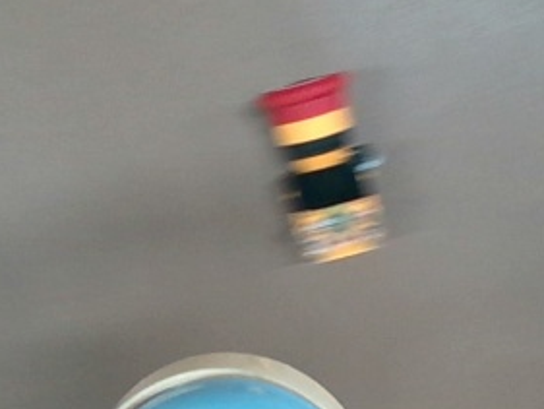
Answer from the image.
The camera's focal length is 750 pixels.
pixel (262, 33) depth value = 338 millimetres
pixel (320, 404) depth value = 150 millimetres
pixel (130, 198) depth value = 352 millimetres
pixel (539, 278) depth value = 349 millimetres
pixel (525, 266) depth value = 348 millimetres
